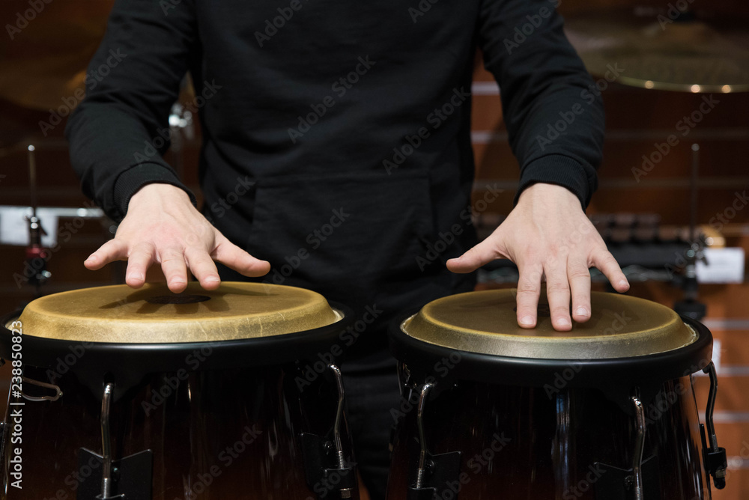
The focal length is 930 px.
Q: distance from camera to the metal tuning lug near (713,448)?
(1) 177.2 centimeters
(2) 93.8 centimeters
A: (2) 93.8 centimeters
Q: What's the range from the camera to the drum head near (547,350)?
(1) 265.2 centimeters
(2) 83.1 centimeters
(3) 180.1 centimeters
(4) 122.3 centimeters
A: (2) 83.1 centimeters
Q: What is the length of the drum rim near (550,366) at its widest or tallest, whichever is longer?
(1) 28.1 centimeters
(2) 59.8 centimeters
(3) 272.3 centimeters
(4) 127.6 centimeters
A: (1) 28.1 centimeters
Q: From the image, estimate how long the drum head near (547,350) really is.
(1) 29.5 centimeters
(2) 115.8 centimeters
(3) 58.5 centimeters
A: (1) 29.5 centimeters
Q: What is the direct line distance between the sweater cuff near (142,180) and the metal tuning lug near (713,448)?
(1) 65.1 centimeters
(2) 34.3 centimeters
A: (1) 65.1 centimeters
